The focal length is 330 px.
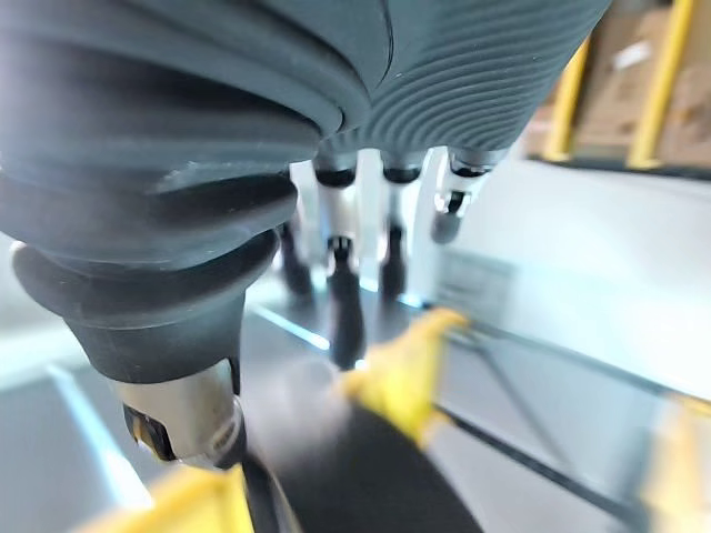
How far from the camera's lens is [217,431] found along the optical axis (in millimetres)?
90

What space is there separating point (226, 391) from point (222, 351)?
0.015 meters

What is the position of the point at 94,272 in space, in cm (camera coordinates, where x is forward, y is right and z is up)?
(5.7, -4.3, 0.2)

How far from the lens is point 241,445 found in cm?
9.9

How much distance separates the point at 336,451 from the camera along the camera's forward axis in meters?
0.157

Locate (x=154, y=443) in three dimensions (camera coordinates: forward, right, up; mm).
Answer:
(83, -48, -40)

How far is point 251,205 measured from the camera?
0.063 meters

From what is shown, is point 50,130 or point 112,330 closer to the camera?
point 50,130

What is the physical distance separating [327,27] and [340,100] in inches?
0.55

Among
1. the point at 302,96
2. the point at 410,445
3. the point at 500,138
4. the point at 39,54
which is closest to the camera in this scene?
the point at 39,54

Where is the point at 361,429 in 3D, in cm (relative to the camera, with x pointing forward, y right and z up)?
(16.6, 0.7, -7.3)

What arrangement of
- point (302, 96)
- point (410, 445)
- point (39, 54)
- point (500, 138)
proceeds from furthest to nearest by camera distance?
point (410, 445) → point (500, 138) → point (302, 96) → point (39, 54)

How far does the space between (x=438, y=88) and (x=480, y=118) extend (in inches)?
0.77

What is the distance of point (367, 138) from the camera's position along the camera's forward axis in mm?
93

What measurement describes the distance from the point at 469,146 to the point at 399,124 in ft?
0.095

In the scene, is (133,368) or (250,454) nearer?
(133,368)

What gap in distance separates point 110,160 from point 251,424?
8.25 inches

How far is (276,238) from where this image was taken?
0.081 meters

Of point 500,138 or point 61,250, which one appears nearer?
point 61,250

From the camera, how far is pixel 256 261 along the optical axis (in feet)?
0.236

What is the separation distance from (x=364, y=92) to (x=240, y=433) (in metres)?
0.095

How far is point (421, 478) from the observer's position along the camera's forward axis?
0.525 feet

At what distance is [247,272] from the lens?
0.230 ft
